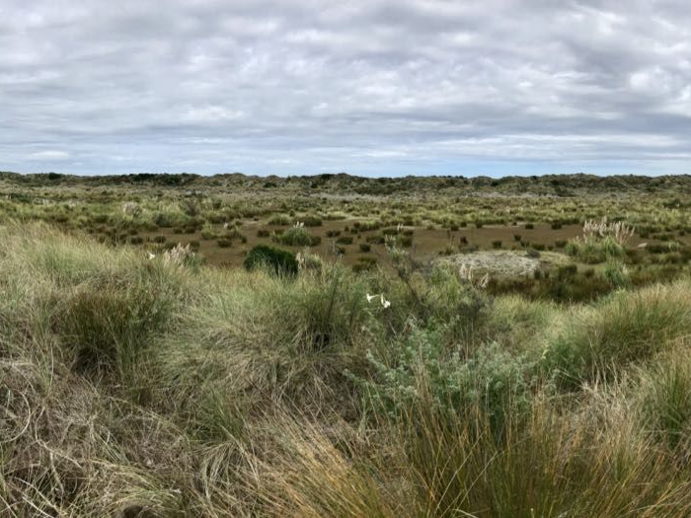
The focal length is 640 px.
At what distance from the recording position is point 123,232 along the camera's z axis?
2258 cm

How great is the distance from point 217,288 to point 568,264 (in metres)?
11.3

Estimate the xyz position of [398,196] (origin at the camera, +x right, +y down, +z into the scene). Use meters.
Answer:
(5.33, -6.25, 63.63)

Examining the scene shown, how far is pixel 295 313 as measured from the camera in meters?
5.50

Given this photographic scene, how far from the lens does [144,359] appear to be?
492 centimetres

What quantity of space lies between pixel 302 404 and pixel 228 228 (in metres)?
20.8

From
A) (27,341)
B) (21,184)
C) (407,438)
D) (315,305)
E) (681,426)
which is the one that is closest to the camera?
(407,438)

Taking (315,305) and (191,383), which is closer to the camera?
(191,383)

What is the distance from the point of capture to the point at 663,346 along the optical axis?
4.94 m

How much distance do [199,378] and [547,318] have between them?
15.7 ft

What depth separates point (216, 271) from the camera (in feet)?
29.5

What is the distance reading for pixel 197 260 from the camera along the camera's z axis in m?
11.2

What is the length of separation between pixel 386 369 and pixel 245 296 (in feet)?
8.62

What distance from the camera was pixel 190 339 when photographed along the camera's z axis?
5316mm

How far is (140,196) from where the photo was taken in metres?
49.8

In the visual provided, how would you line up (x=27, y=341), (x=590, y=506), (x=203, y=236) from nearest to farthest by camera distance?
(x=590, y=506) < (x=27, y=341) < (x=203, y=236)

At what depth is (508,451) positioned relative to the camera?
7.98 ft

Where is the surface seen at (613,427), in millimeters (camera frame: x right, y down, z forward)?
(1274, 802, 2973)

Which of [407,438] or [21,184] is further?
[21,184]

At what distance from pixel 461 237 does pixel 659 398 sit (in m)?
19.2

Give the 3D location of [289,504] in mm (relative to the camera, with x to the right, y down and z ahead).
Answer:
(-239, 1058, 2745)

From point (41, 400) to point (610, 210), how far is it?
1479 inches

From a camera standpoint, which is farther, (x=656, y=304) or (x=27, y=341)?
(x=656, y=304)
